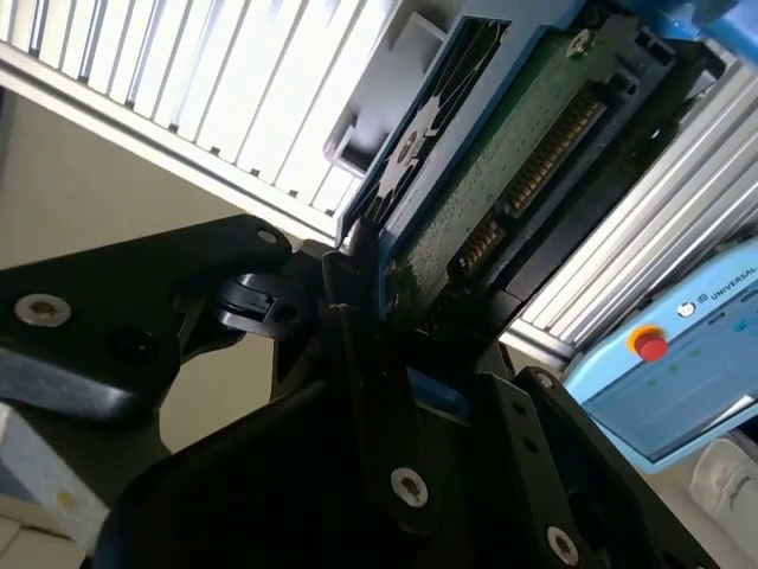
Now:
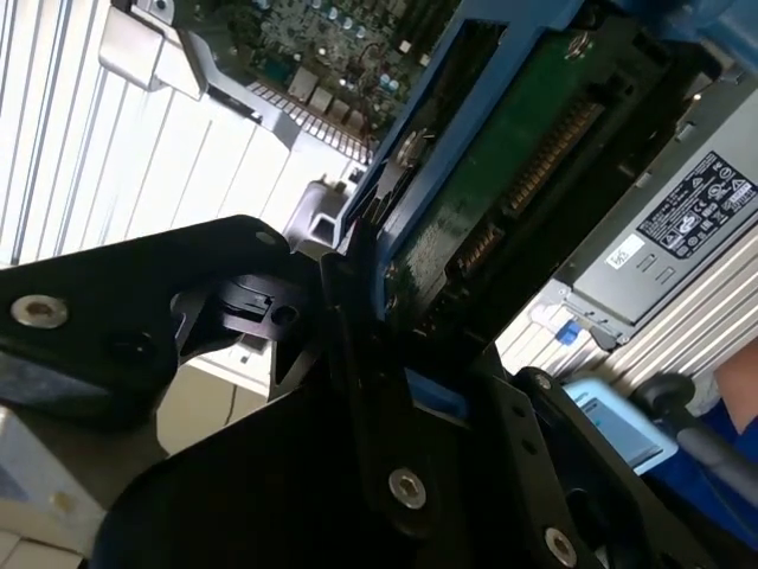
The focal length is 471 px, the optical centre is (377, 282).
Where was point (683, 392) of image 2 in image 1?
out of view
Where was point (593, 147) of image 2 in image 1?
moved
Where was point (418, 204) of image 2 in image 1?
moved
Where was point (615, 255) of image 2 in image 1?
out of view
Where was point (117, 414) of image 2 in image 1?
on the gripper
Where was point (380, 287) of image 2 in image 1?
moved
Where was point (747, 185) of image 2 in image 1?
out of view
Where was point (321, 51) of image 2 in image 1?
out of view
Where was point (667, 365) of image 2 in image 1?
out of view
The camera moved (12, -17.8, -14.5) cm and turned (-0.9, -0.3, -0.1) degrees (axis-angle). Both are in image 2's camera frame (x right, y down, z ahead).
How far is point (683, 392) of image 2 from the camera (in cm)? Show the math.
In image 1: out of view, so can't triangulate
Depth by eye ~ 60.2 cm
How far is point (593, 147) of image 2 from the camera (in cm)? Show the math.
In image 1: it moved, so can't triangulate
Depth by eye ~ 8.7 cm
